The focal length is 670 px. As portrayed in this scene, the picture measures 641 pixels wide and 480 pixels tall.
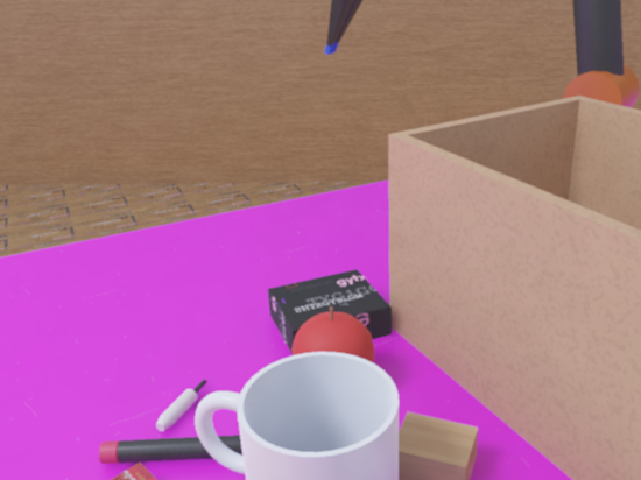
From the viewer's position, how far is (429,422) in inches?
16.71

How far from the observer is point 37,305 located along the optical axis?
25.00 inches

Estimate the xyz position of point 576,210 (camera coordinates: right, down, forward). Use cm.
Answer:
(13.8, -1.6, 35.4)

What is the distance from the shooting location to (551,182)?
23.12 inches

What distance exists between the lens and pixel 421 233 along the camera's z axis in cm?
49.1

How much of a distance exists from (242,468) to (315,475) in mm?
87

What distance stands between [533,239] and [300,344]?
7.17 inches

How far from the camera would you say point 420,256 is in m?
0.500

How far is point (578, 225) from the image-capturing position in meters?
0.350

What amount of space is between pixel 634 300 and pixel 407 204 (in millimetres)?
201

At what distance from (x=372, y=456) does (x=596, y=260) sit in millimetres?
154

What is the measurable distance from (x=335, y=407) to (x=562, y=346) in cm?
14.2

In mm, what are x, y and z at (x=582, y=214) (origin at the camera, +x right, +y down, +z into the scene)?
(139, -13, 348)

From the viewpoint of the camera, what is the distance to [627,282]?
33.0 centimetres

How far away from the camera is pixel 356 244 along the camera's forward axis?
720 mm

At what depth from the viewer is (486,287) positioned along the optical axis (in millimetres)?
436

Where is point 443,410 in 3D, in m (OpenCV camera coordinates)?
(0.087, 0.121, 0.469)

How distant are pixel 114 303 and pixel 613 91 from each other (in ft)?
1.732
